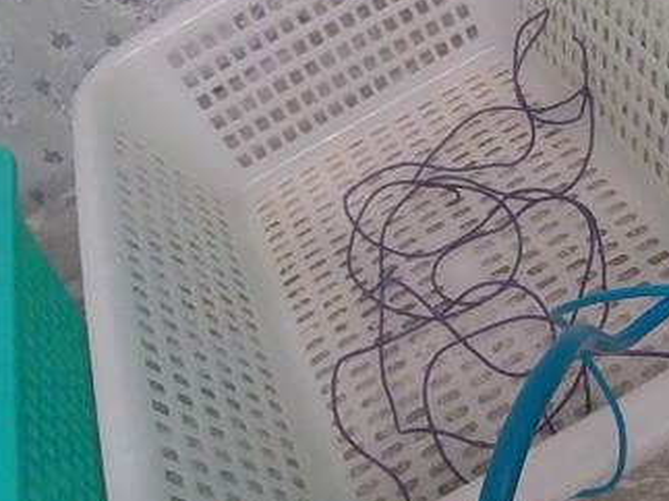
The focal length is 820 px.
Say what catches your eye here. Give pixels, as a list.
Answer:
- blue cable (508,464)

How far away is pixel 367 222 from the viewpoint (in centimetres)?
43.9

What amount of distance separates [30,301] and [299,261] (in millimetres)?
133

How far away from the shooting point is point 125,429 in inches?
11.00

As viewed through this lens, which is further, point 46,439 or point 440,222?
point 440,222

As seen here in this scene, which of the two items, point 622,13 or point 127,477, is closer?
point 127,477

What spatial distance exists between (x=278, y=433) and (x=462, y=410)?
7.9 cm

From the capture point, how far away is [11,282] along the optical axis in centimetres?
36.3

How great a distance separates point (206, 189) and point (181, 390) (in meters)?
0.185

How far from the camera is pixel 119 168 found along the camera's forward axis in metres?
0.411

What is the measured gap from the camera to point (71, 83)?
0.588 m

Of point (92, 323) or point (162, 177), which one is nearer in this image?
point (92, 323)

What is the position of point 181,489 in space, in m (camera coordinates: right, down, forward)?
(-0.049, 0.078, 0.274)

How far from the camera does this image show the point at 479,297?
0.373m

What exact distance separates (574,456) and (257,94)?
33.0 centimetres

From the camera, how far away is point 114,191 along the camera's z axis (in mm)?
389

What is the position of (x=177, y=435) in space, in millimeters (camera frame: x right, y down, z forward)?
(-54, 65, 295)

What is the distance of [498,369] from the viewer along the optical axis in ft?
1.126
